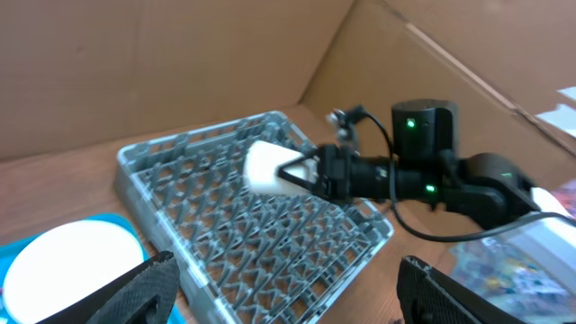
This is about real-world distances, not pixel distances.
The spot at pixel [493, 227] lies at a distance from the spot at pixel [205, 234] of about 51.9 cm.
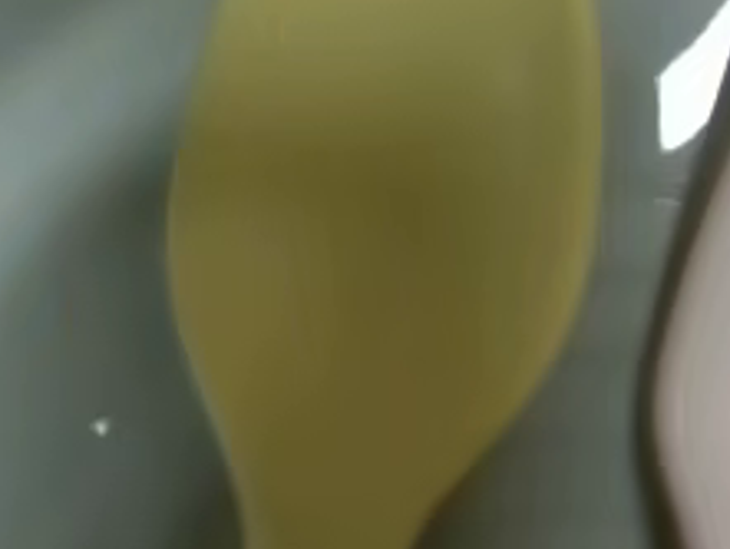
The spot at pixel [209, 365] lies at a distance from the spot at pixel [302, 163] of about 1.8 cm.
